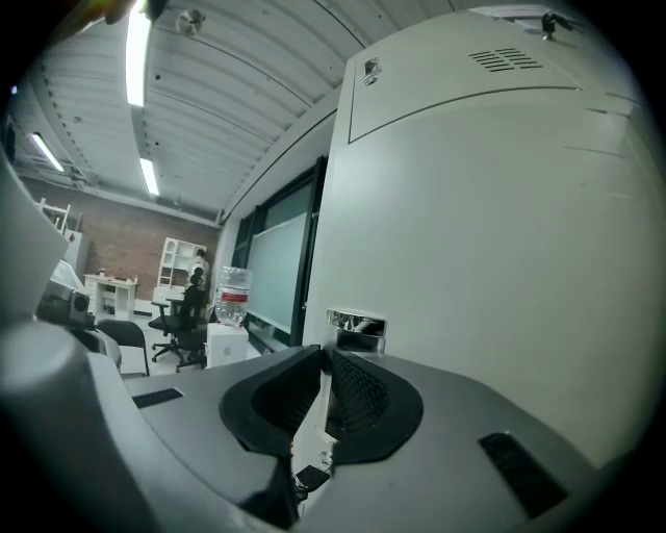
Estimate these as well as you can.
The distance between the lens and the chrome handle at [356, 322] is 0.101 m.
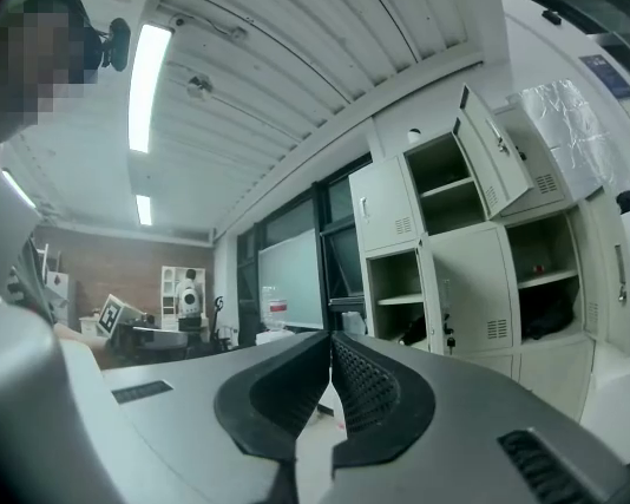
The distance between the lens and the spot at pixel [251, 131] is 1.676 m.
